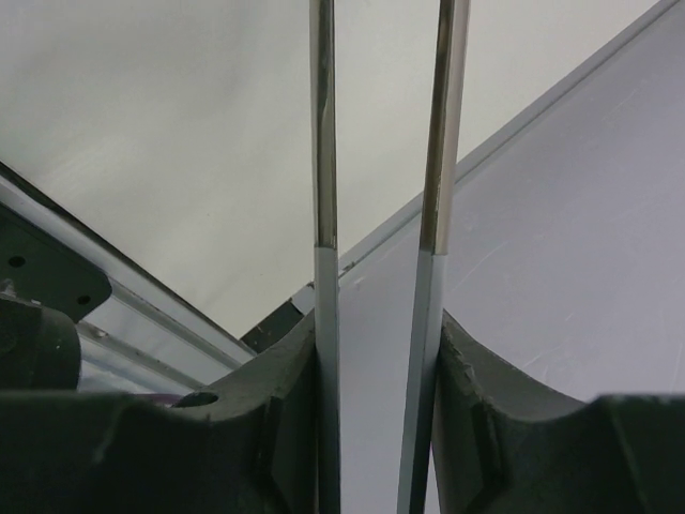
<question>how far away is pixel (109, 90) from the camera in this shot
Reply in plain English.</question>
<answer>In this image, the depth of pixel (109, 90) is roughly 21.7 centimetres.</answer>
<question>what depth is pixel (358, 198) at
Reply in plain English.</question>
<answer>Along the camera's viewing axis, pixel (358, 198) is 34.5 centimetres out.</answer>
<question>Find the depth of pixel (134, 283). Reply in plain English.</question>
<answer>The camera depth at pixel (134, 283) is 28.4 centimetres.</answer>
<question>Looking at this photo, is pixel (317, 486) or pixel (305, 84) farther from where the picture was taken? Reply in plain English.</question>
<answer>Depth comparison of pixel (317, 486) and pixel (305, 84): the farther is pixel (305, 84).</answer>
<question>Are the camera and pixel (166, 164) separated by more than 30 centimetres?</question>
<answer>no</answer>
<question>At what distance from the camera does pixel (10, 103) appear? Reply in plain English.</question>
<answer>The distance between the lens and pixel (10, 103) is 20.1 centimetres.</answer>
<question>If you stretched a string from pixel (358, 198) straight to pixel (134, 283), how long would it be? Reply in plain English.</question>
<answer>From pixel (358, 198) to pixel (134, 283) it is 15.9 centimetres.</answer>
